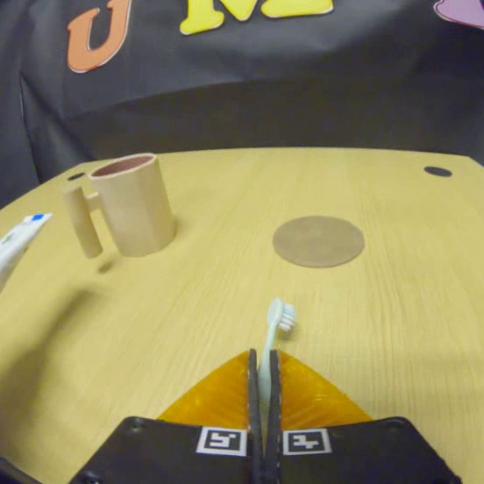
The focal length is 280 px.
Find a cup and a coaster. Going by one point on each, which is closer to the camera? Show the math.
Cup: pixel (131, 199), depth ≈ 24.5 cm
Coaster: pixel (319, 240), depth ≈ 27.9 cm
Depths: 24.5 < 27.9
Closer to the camera: cup
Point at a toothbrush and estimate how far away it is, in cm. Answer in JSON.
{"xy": [280, 313], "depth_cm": 17.6}
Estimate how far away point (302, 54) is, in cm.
47.4
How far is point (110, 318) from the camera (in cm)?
20.0
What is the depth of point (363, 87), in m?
0.49
